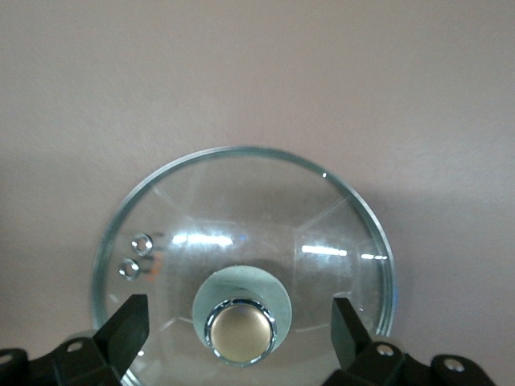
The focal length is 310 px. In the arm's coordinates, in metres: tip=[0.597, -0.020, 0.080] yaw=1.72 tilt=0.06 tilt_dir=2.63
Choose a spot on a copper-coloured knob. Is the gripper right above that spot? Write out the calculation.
Copper-coloured knob: pixel (240, 330)
Where the gripper would land: (242, 282)
Offset right in the picture ≈ -0.001 m
Offset up in the picture ≈ -0.023 m
Picture right, in the arm's axes = (cos(yaw), sin(yaw)) = (cos(1.72), sin(1.72)) = (-0.149, 0.989)
Picture up, in the arm's axes = (-sin(yaw), cos(yaw)) = (-0.989, -0.149)
Move = offset right * picture right + offset up * picture up = -0.001 * (-0.149, 0.989) + (-0.023) * (-0.989, -0.149) = (0.023, 0.002) m
New position = tip + move = (0.597, -0.020) + (0.023, 0.002) = (0.620, -0.018) m
Distance to move = sqrt(0.023^2 + 0.002^2) = 0.023 m
Lined up (within 0.02 m)? 0.023 >= 0.02, so no
